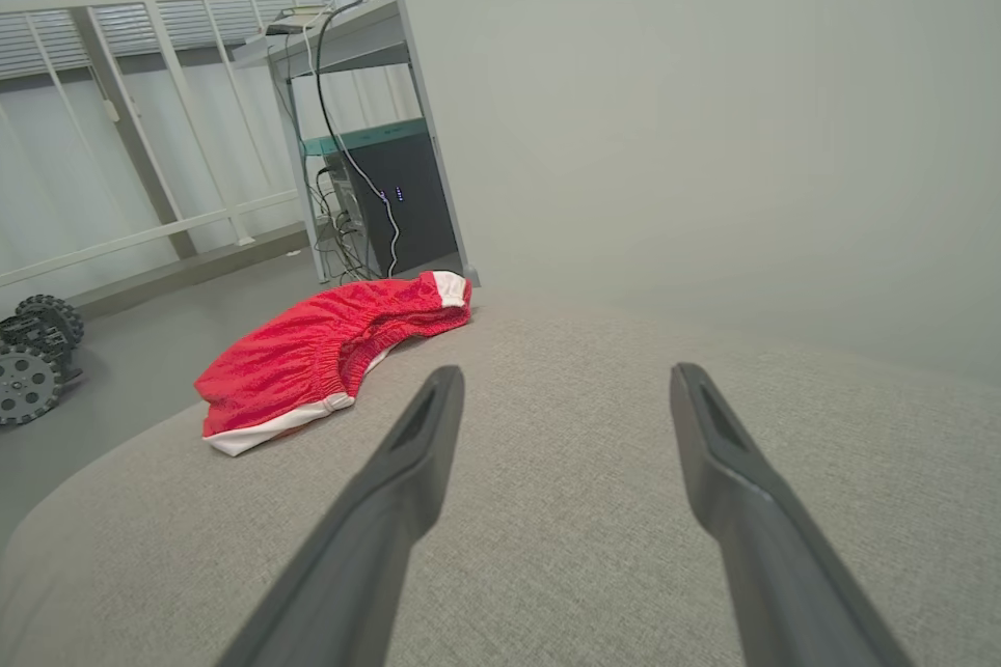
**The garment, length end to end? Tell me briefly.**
Around 24.6 cm long.

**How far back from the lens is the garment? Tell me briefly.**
40.3 cm.

